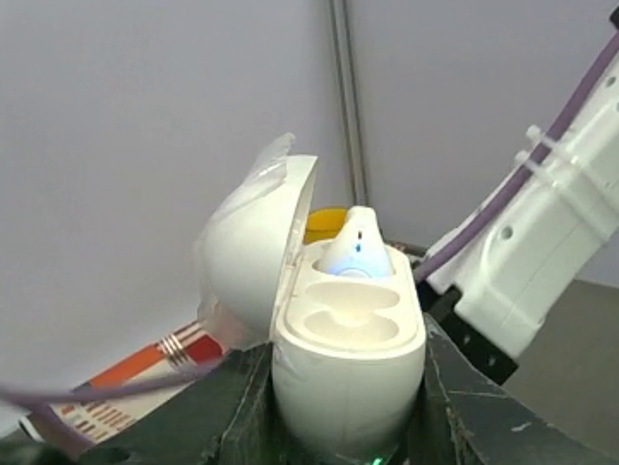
Query: Compare pixel column 278, row 62 with pixel column 381, row 438: which one is closer to the camera?
Result: pixel column 381, row 438
Query: Next: pixel column 371, row 4 or pixel column 480, row 383, which is closer to the camera?
Result: pixel column 480, row 383
Query: I need to know: is pixel column 563, row 263 nearer the camera than pixel column 499, row 66 is? Write 1 for yes and 0 for no.
Result: 1
Query: Tell me how far into the scene pixel column 328, row 47 sits, measured from the camera. (in cm) Just the number.
Result: 108.7
Query: Calculate the distance from pixel column 328, row 47 to pixel column 480, row 383. (in cm) Just the number.
Result: 103.6
